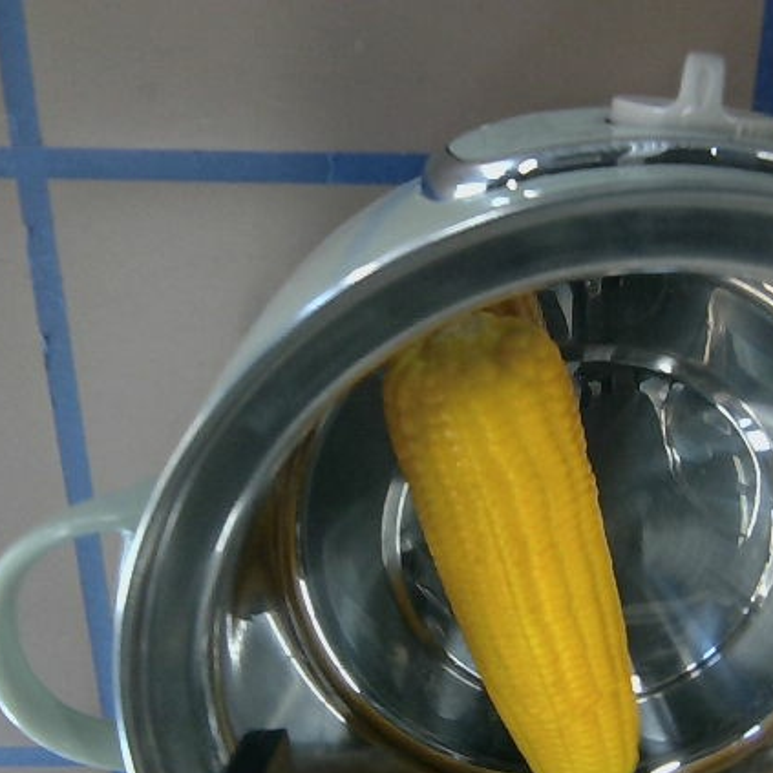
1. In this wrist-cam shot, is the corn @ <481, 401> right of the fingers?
no
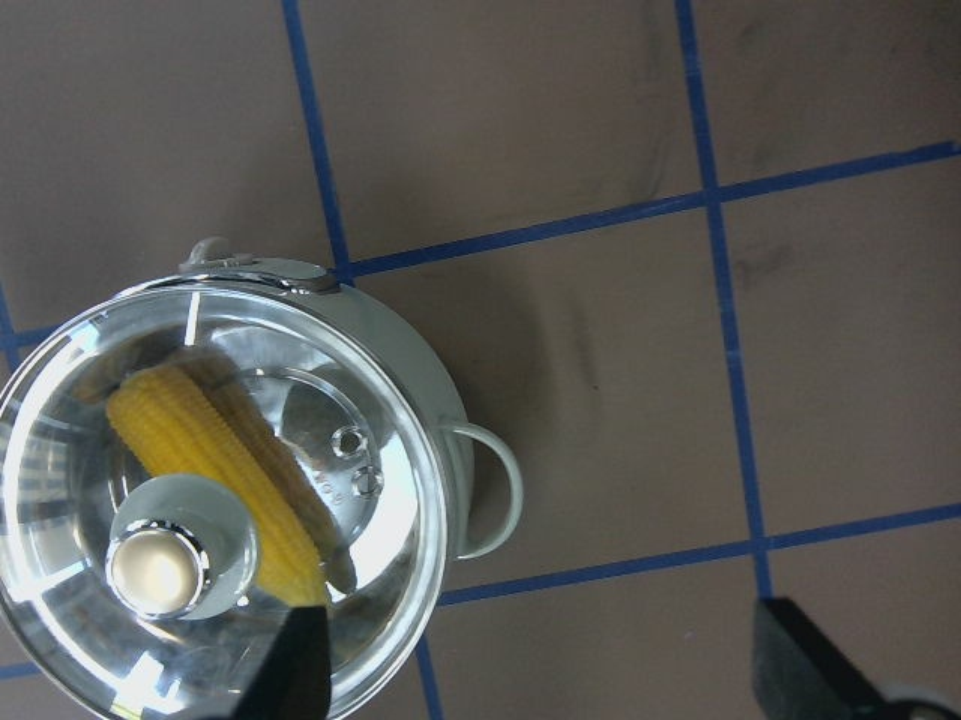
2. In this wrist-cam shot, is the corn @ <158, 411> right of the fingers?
no
